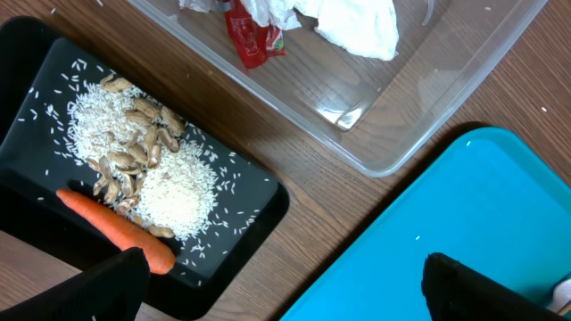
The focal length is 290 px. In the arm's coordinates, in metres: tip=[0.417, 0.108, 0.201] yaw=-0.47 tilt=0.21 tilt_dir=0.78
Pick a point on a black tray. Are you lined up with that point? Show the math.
Black tray: at (38, 53)
Where the gripper would land: (272, 141)
Error right in the picture ≈ -0.208 m
Error up in the picture ≈ 0.082 m
Picture right, in the arm's axes = (cos(yaw), sin(yaw)) = (cos(-0.47), sin(-0.47)) = (0.892, -0.453)
Picture up, in the arm's axes = (-sin(yaw), cos(yaw)) = (0.453, 0.892)
Move = error right × picture right + error up × picture up = -0.208 × (0.892, -0.453) + 0.082 × (0.453, 0.892) = (-0.148, 0.167) m
Goal = tip + move = (0.417, 0.108) + (-0.148, 0.167) = (0.269, 0.275) m
Length of the move = √((-0.148)² + 0.167²) = 0.223 m
Lined up (within 0.02 m)? 0.223 ≥ 0.02, so no
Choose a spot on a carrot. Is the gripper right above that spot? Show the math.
Carrot: at (123, 233)
Where the gripper would land: (272, 141)
Error right in the picture ≈ -0.151 m
Error up in the picture ≈ -0.090 m
Picture right, in the arm's axes = (cos(yaw), sin(yaw)) = (cos(-0.47), sin(-0.47)) = (0.892, -0.453)
Picture up, in the arm's axes = (-sin(yaw), cos(yaw)) = (0.453, 0.892)
Move = error right × picture right + error up × picture up = -0.151 × (0.892, -0.453) + (-0.090) × (0.453, 0.892) = (-0.175, -0.012) m
Goal = tip + move = (0.417, 0.108) + (-0.175, -0.012) = (0.242, 0.096) m
Length of the move = √((-0.175)² + (-0.012)²) = 0.175 m
Lined up (within 0.02 m)? 0.175 ≥ 0.02, so no
